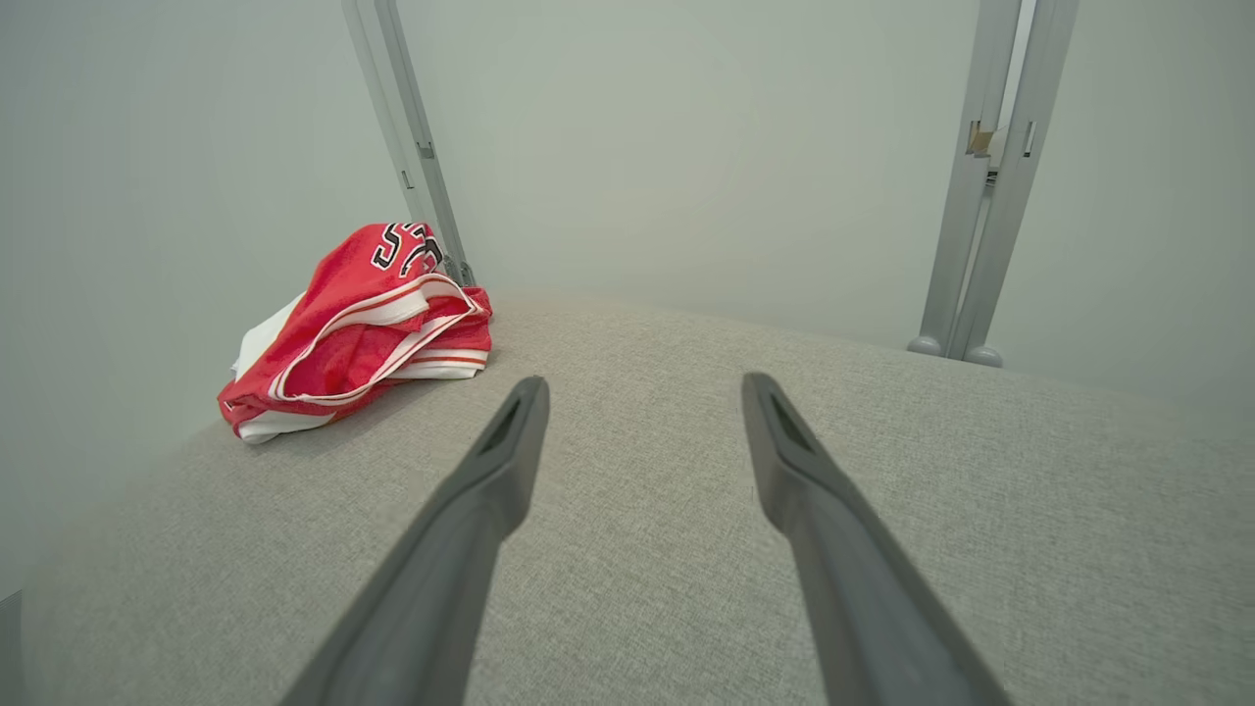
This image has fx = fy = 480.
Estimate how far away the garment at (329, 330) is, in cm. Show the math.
Real size ~ 18.9 cm
Opposite edges: (236, 360), (460, 288)
Size in the image = sqrt((460 - 236)**2 + (360 - 288)**2) = 235 px
Distance from the camera = focal length * real size / size in the image = 480 * 18.9 / 235 = 38.6 cm
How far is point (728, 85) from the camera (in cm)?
64.0
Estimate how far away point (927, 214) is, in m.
0.572
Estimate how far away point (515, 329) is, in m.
0.483
